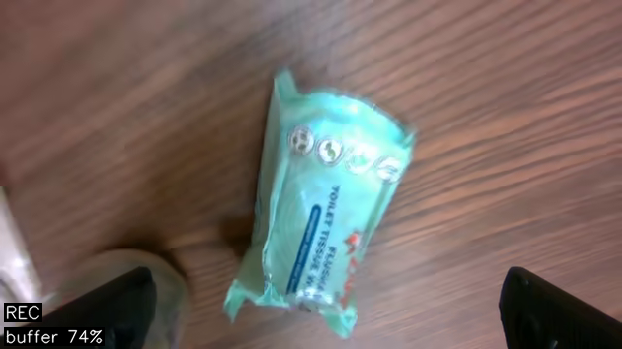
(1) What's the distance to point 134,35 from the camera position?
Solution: 146 mm.
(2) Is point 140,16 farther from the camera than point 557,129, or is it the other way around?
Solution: Point 557,129.
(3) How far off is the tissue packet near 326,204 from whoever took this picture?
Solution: 147 mm.
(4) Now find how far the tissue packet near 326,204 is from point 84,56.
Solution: 133 mm.
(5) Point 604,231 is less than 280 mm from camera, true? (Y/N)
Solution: Y.
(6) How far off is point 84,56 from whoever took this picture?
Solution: 147 mm.
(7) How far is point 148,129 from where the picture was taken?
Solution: 158 mm.
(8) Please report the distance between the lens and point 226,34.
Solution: 149 mm.
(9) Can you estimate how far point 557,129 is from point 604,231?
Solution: 82 mm.
